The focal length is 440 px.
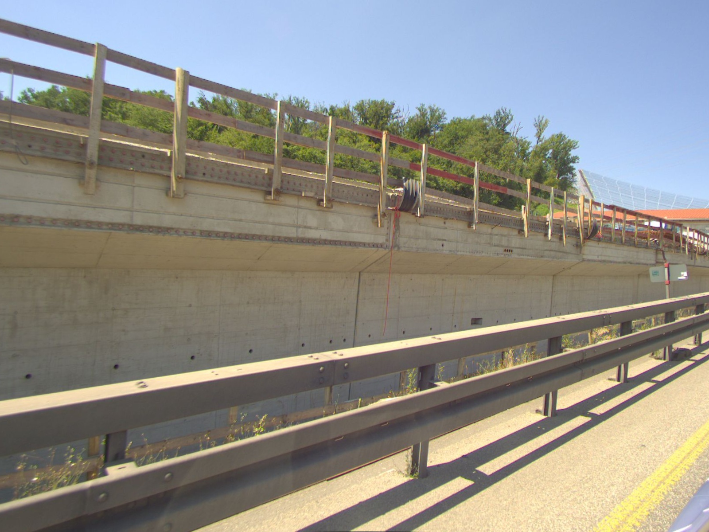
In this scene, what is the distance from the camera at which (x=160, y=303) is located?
7578mm

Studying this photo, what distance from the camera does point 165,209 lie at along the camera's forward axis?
6547 millimetres

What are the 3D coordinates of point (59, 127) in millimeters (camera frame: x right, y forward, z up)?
(-3797, 5779, 1723)

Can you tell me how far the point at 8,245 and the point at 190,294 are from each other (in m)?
2.70

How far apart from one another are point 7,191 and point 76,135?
1.03m

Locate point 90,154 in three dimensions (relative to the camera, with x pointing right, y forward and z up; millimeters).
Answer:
(-3382, 5750, 1375)

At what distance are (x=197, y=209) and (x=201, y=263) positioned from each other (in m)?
1.21

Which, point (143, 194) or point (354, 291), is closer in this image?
point (143, 194)

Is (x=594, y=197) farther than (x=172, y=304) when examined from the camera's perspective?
Yes

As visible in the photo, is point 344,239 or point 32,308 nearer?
point 32,308

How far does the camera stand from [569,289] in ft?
58.2

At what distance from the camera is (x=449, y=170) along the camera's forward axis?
414 inches

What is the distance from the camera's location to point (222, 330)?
8.26 metres

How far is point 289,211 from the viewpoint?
788 cm

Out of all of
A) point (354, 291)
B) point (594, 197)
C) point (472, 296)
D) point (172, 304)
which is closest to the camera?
point (172, 304)

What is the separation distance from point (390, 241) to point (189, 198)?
4341mm

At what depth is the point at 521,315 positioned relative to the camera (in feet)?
50.2

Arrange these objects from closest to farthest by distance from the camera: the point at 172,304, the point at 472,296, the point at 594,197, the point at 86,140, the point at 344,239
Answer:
1. the point at 86,140
2. the point at 172,304
3. the point at 344,239
4. the point at 472,296
5. the point at 594,197

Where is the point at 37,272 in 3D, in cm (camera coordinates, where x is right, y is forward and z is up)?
(-457, 649, -9)

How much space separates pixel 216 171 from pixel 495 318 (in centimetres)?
1039

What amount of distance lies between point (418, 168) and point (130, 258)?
6015mm

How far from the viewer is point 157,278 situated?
24.7 ft

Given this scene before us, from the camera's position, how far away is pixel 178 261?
7.47 m
